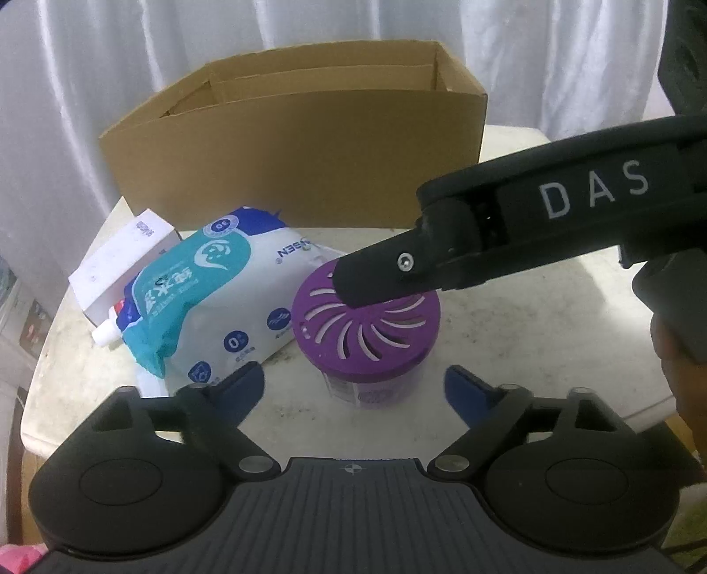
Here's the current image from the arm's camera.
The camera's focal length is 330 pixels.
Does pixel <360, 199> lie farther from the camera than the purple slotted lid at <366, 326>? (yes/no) Yes.
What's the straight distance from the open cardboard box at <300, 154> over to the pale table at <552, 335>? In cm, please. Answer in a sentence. A straight line from the open cardboard box at <300, 154> to the pale table at <552, 335> would be 20.0 centimeters long.
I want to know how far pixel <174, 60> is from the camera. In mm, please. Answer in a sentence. The depth of pixel <174, 60> is 375 millimeters.
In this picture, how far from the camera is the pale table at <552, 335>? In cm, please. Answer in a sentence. The pale table at <552, 335> appears at a camera distance of 18.1 centimeters.
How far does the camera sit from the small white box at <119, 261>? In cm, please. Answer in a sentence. In this image, the depth of the small white box at <119, 261> is roughly 20.2 centimeters.
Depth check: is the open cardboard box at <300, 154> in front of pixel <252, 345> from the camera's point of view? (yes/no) No.
